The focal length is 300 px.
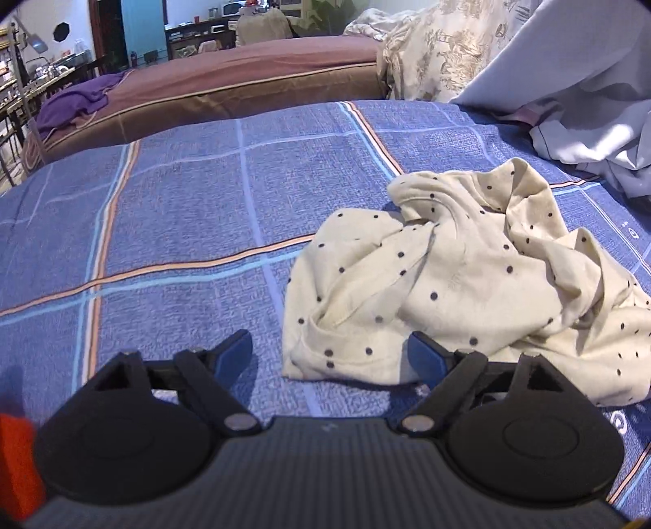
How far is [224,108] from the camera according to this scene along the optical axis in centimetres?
69.6

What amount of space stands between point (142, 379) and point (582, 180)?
1.935ft

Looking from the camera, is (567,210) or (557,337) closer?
(557,337)

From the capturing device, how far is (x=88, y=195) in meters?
0.264

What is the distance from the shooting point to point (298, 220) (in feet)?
0.854

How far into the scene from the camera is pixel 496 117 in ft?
1.400

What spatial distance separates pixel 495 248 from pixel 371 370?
100mm

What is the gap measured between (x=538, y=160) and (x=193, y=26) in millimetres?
4620

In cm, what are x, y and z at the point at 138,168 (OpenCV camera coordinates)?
(-22.6, -11.2, 29.7)

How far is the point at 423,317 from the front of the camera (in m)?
0.147

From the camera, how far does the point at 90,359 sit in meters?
0.156

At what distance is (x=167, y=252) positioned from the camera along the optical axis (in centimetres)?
22.6

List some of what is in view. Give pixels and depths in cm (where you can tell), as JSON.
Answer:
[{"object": "purple cloth", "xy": [77, 100]}, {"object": "blue checked bedspread", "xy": [183, 211], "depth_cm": 26.0}, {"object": "brown mattress", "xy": [228, 77], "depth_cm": 67.7}, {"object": "cream garment", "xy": [460, 285], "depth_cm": 15.0}]

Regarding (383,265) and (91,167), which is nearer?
(383,265)

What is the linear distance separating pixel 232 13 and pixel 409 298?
4706mm

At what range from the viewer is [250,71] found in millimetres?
699

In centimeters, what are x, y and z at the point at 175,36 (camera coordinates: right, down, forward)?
(-213.9, -315.1, 292.4)

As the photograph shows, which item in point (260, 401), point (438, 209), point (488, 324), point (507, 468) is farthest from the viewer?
point (438, 209)
